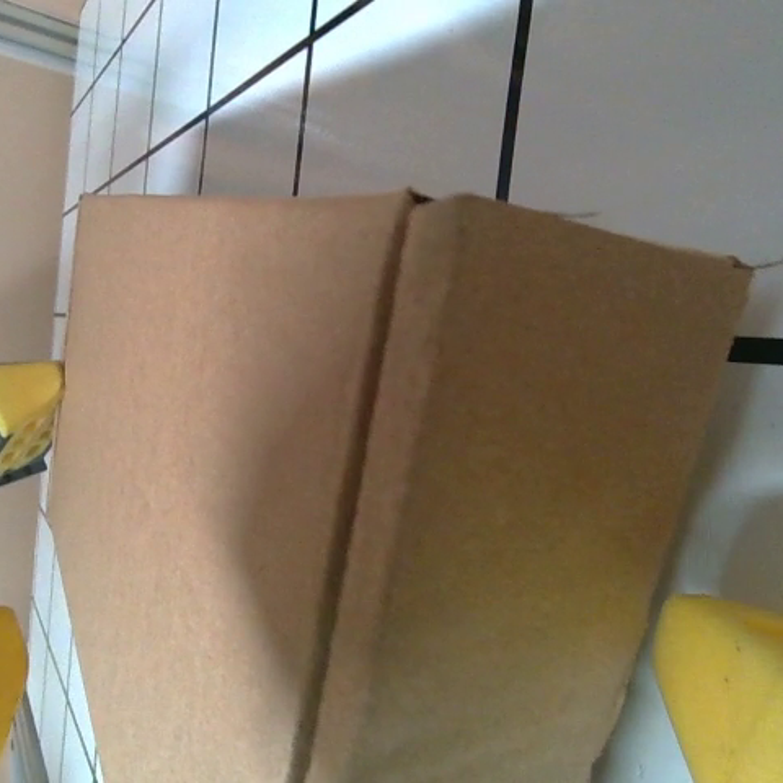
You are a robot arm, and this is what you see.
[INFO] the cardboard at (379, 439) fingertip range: 3.6 cm
